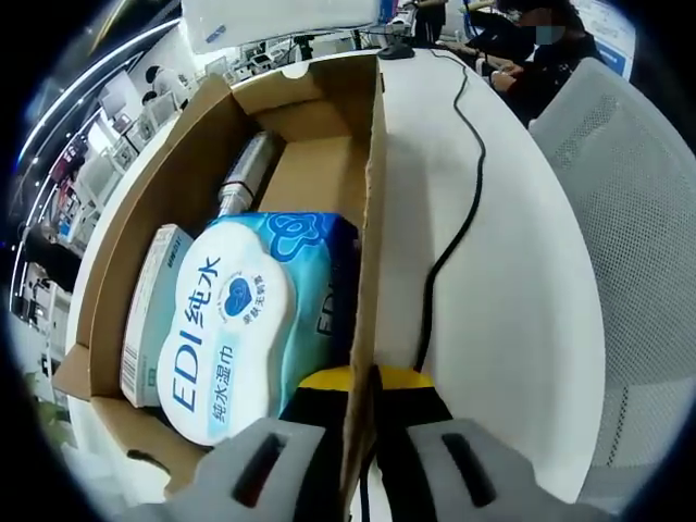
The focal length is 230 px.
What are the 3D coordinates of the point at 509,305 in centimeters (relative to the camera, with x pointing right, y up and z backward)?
(9.3, -2.5, -12.2)

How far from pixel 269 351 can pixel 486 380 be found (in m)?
0.12

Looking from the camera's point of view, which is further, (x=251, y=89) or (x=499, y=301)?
(x=251, y=89)

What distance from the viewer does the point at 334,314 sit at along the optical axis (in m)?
0.10

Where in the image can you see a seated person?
(527, 44)

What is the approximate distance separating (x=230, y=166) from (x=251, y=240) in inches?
5.50

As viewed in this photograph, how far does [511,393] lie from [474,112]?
0.30 meters

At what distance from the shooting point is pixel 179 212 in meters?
0.13

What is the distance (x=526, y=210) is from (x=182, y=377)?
249 mm

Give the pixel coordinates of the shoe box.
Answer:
(370, 218)

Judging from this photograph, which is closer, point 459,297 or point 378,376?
point 378,376

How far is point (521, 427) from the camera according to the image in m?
0.09

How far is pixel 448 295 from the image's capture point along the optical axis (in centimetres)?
13.2

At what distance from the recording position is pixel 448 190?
0.17 metres

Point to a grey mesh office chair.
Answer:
[625, 207]

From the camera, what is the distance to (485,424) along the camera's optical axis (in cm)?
9.4

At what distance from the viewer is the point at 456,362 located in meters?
0.11

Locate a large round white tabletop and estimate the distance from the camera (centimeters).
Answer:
(511, 283), 12.8 centimeters

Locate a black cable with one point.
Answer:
[480,185]

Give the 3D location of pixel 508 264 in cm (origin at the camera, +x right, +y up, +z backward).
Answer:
(10.0, 0.0, -13.4)

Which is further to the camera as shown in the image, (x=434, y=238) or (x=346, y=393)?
(x=434, y=238)

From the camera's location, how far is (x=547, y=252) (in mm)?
132
